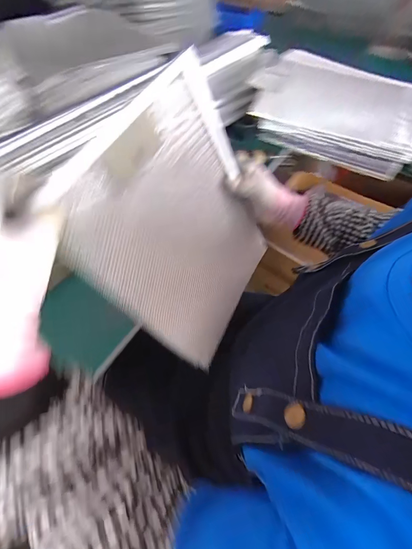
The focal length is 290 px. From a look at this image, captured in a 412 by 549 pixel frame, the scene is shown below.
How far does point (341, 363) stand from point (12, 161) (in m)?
0.614

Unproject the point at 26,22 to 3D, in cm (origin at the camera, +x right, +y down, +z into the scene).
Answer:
(-36.7, -51.4, 58.9)

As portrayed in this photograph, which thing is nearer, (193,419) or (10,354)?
(10,354)

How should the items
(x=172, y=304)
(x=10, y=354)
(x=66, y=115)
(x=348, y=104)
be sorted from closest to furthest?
(x=10, y=354)
(x=172, y=304)
(x=66, y=115)
(x=348, y=104)

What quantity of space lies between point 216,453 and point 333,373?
1.072 feet

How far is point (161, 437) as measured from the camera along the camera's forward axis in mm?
445

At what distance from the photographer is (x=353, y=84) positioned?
2.133ft

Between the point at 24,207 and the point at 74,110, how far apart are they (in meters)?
0.451

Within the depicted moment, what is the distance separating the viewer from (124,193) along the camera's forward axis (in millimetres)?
302

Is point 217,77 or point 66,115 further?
point 217,77

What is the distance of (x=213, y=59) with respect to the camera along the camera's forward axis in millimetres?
668

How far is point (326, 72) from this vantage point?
2.086ft

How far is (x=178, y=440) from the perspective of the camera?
447 millimetres

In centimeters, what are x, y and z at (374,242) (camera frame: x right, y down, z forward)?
(17.1, -3.2, 29.4)

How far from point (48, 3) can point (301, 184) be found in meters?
0.900

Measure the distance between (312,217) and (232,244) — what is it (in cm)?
13.4

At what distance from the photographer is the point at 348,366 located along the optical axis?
19.0 cm

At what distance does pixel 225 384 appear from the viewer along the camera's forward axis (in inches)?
19.21

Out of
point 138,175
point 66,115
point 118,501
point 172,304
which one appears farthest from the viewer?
point 66,115

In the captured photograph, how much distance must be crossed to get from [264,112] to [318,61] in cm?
15.5

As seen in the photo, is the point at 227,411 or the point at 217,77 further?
the point at 217,77

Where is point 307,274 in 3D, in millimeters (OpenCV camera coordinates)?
(122, 0, 344)

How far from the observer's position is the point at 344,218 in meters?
0.468
